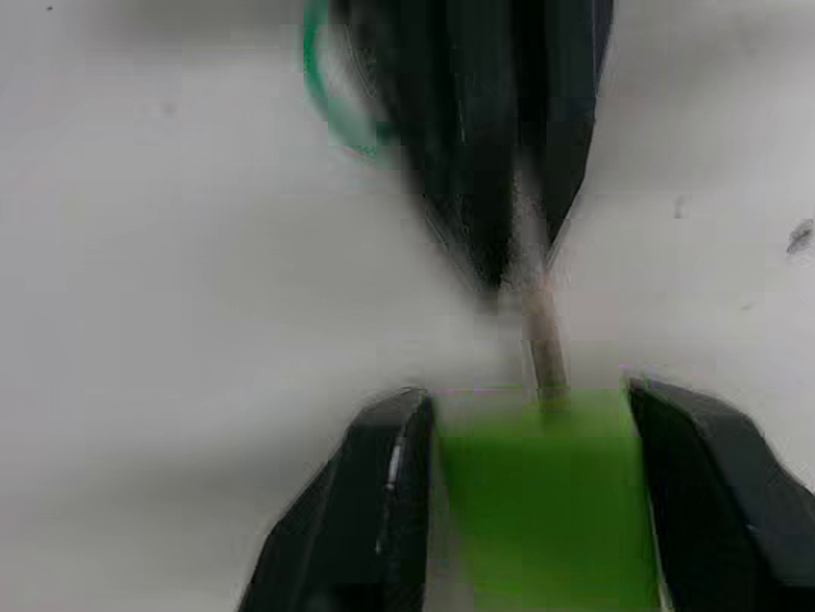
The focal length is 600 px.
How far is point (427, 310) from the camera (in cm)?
10.2
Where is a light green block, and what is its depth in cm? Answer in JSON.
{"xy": [553, 503], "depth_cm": 8.0}
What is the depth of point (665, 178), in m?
0.104
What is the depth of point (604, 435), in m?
0.078
